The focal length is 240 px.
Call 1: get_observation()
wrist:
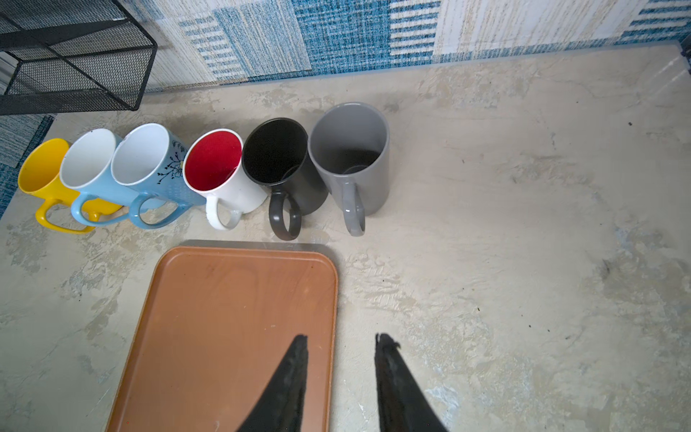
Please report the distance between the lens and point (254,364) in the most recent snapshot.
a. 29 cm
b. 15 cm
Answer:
a
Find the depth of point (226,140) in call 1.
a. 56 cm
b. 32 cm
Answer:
b
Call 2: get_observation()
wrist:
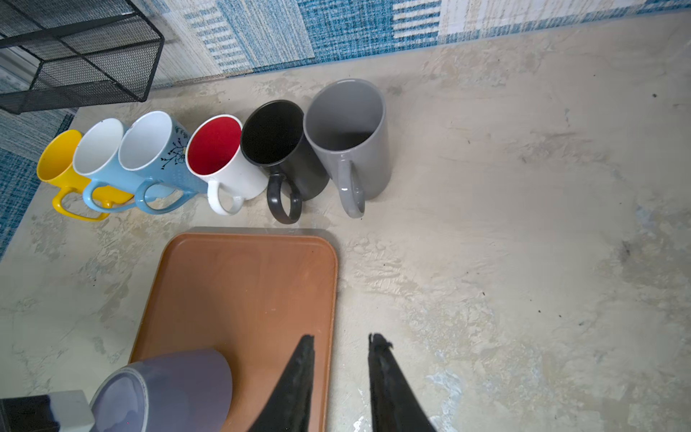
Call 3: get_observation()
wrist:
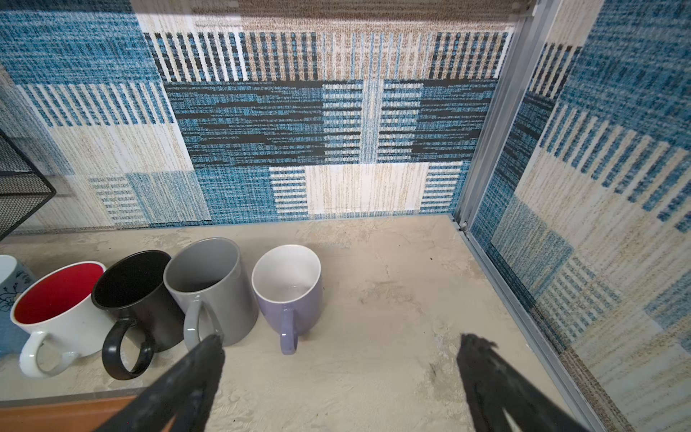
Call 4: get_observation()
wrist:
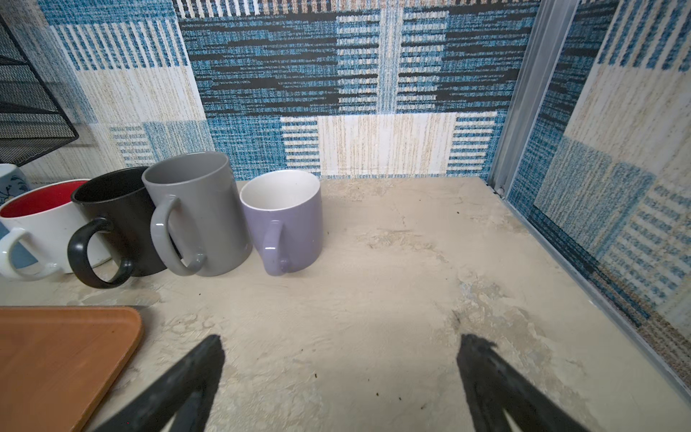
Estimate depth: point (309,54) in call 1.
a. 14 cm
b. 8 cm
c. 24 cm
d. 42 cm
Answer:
d
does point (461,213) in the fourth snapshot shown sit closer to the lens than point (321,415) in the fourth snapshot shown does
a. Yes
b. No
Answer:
b
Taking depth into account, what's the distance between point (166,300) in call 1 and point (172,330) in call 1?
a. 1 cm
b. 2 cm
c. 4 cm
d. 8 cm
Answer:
c
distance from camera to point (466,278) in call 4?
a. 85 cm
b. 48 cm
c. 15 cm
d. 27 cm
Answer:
d
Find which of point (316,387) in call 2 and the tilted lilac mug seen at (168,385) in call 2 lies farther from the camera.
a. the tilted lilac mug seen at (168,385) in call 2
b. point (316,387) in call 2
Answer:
b
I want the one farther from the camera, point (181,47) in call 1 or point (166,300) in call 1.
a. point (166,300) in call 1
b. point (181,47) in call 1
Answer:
b
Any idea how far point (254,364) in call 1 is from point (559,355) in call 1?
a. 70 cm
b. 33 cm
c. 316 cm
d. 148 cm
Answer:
b
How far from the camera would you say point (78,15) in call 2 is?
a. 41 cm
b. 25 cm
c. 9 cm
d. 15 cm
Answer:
a
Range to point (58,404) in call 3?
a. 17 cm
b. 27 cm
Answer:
b
